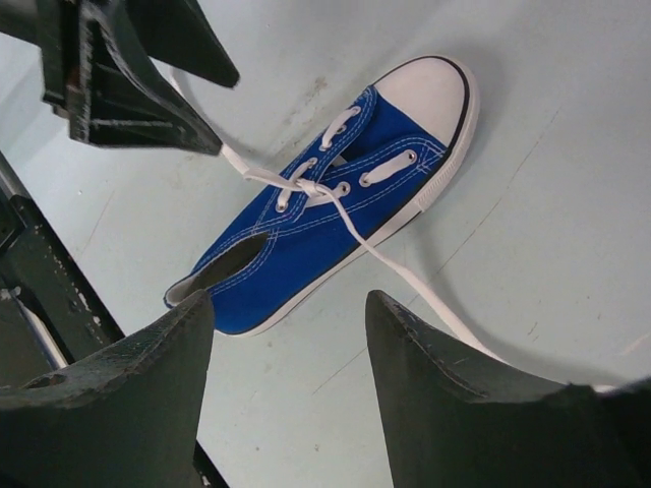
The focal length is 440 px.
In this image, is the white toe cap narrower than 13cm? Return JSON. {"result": true}
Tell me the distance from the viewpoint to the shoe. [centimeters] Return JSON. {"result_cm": 28.0}
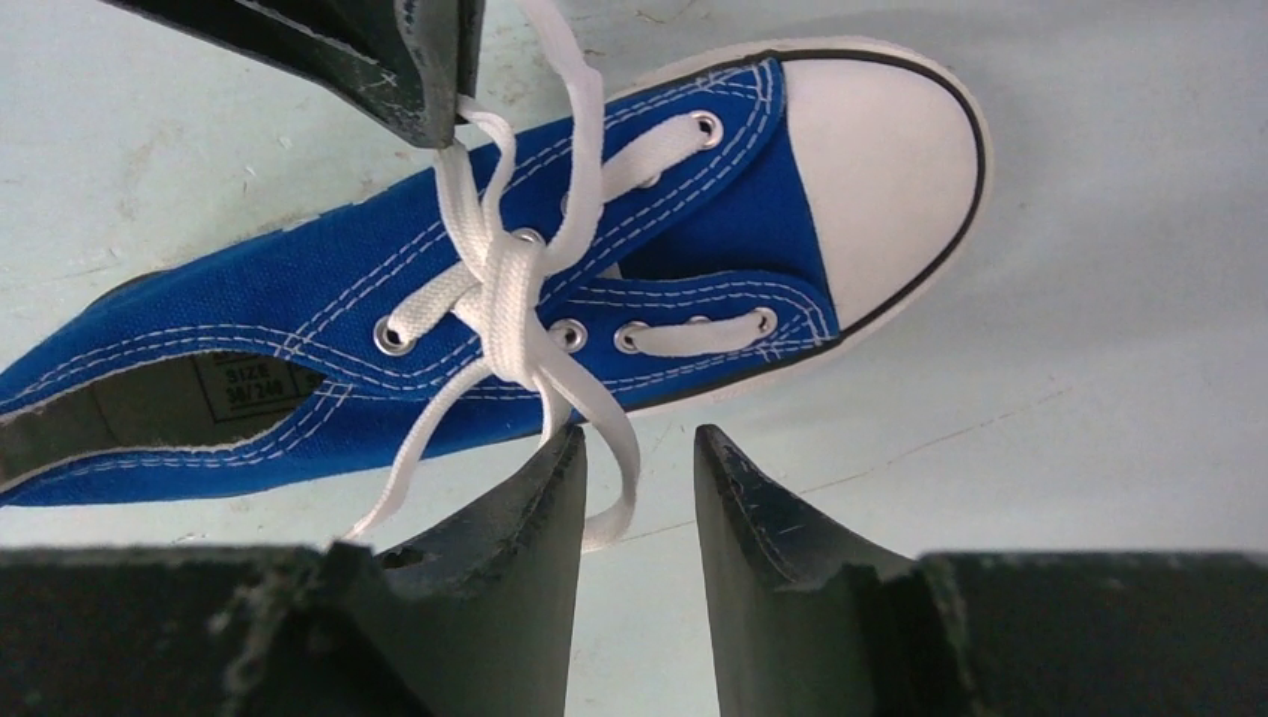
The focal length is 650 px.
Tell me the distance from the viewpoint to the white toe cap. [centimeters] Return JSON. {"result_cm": 15.3}
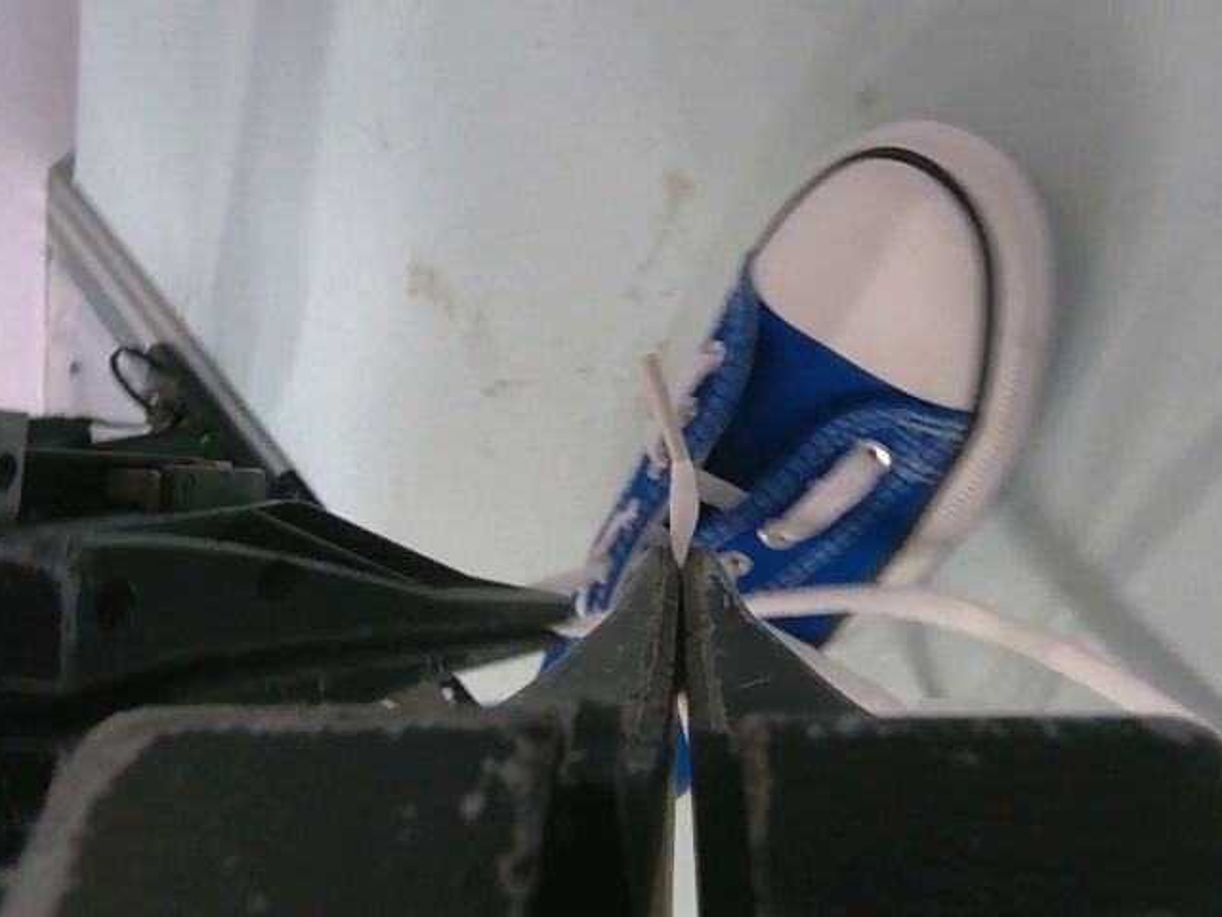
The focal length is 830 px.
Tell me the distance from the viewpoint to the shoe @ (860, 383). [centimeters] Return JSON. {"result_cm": 20.3}
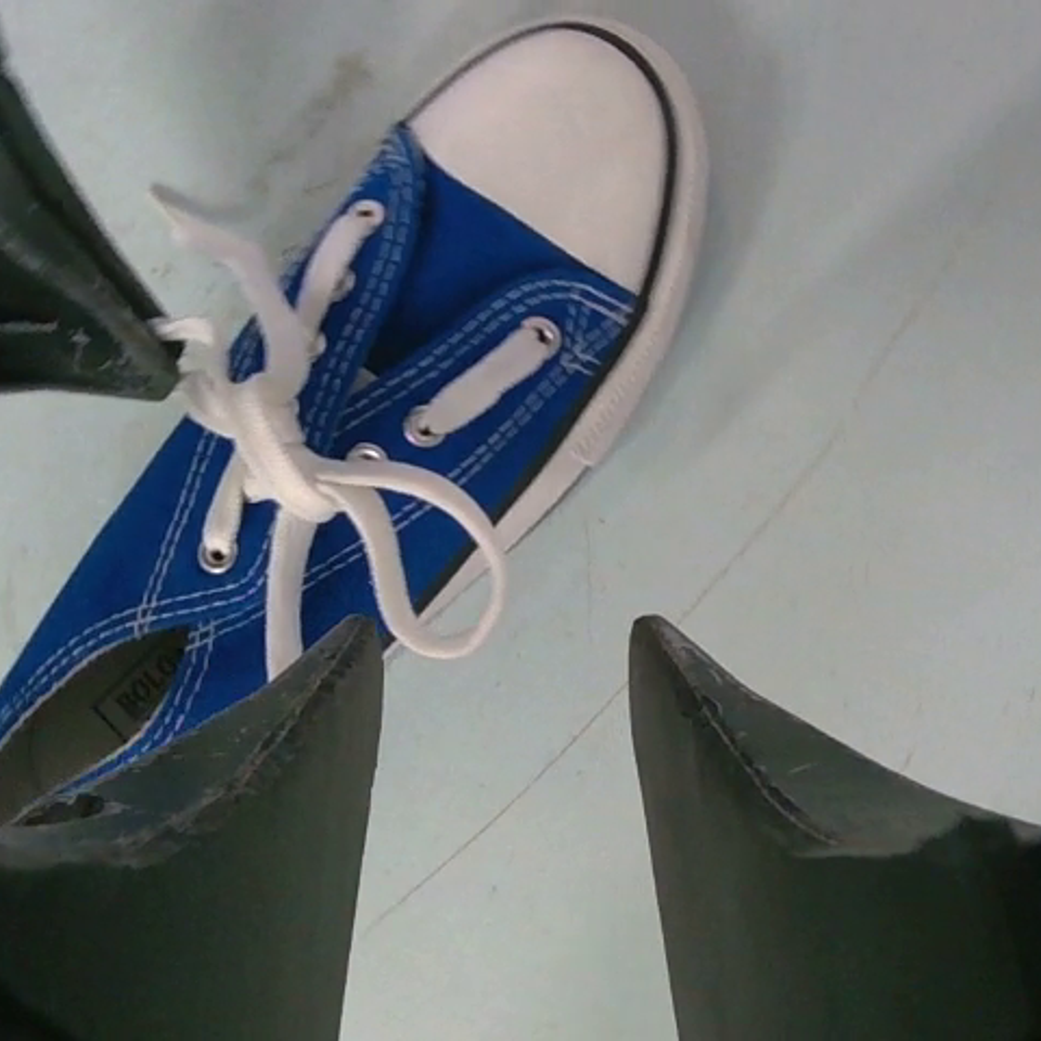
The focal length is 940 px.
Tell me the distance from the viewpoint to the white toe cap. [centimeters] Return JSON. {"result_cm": 21.1}
